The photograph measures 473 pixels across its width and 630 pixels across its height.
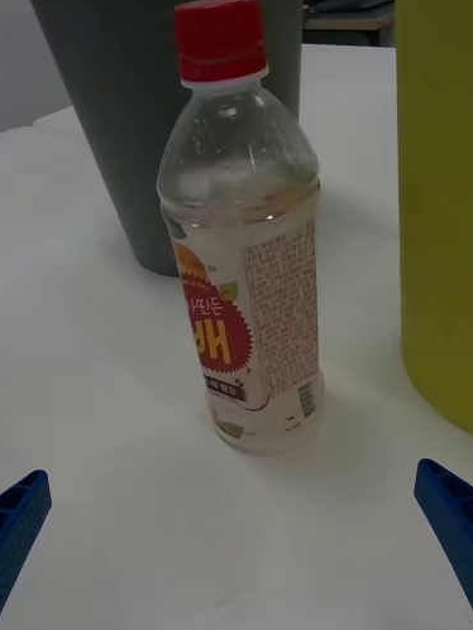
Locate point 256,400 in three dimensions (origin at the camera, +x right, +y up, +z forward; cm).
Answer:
(1.0, -4.3, 24.4)

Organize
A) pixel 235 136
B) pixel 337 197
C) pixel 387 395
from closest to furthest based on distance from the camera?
pixel 235 136 < pixel 387 395 < pixel 337 197

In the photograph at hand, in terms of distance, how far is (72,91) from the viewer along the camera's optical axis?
0.351 metres

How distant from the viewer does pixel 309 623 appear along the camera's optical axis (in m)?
0.197

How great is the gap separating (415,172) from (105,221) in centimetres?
38.6

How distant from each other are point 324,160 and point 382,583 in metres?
0.487

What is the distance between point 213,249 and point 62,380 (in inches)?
7.62

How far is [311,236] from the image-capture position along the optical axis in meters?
0.209

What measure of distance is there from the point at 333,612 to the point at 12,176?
0.684 metres

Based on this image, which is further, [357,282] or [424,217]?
[357,282]

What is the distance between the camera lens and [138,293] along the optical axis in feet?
1.372

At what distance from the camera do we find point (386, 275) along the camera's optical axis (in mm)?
395

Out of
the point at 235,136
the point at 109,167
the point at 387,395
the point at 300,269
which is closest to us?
the point at 235,136

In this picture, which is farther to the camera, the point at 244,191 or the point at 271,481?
the point at 271,481

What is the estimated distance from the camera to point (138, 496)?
10.05 inches

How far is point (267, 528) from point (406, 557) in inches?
2.51

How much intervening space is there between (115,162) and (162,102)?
67mm

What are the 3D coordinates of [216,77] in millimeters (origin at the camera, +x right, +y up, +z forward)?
(-7, 81, 173)

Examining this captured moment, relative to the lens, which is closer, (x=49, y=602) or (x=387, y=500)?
(x=49, y=602)

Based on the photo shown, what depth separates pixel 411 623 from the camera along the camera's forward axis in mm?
193

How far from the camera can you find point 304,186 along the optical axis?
0.193 metres

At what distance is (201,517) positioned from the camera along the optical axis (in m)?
0.242

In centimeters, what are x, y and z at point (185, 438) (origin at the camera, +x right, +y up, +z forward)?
(-3.0, -7.2, 28.5)
